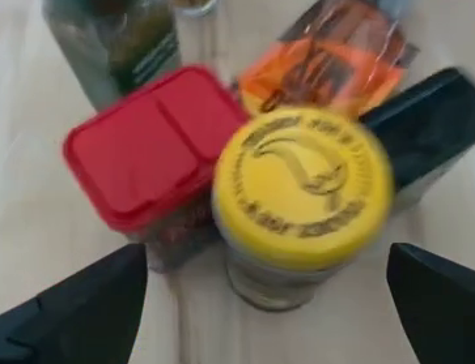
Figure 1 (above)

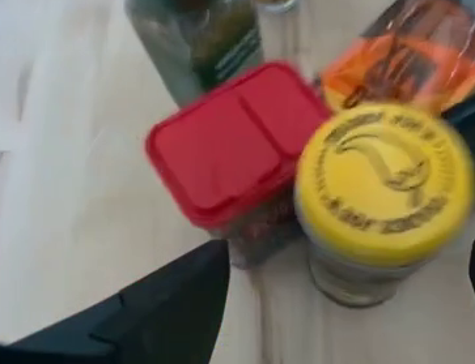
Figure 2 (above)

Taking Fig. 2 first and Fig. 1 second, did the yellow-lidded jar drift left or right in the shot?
left
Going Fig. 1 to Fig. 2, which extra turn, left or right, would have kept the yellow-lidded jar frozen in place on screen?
right
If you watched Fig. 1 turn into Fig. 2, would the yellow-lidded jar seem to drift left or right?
right
